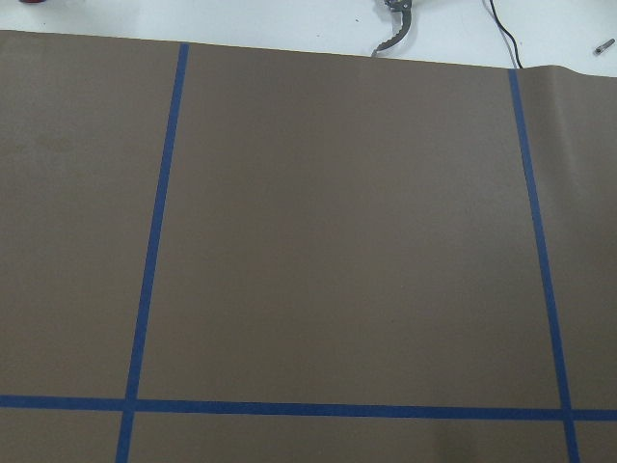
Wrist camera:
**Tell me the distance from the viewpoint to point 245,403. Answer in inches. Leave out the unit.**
15.7

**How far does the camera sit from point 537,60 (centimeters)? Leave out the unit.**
70.6

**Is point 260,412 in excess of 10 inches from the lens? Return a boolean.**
True

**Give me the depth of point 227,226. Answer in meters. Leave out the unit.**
0.456

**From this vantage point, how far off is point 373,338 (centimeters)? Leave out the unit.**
42.9

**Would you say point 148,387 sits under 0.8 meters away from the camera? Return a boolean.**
True

